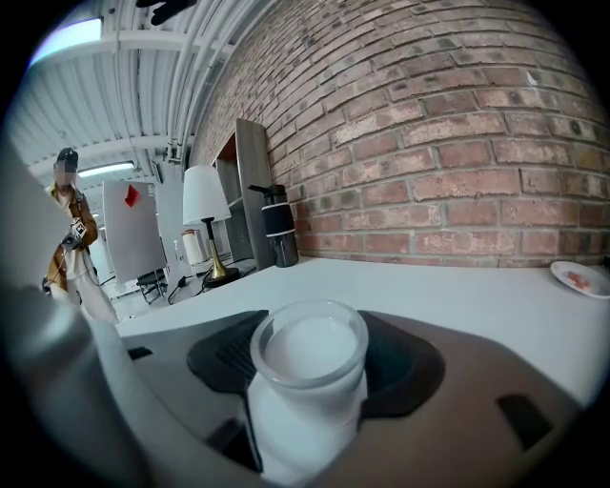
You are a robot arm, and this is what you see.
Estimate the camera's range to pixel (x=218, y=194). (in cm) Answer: 38.4 centimetres
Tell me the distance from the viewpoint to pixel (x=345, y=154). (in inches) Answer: 13.0 inches
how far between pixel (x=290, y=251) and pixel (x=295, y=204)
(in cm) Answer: 17.1 centimetres
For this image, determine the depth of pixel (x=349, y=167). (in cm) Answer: 33.1 centimetres
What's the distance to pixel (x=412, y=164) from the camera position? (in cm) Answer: 23.7 centimetres
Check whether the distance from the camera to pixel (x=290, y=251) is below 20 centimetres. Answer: no
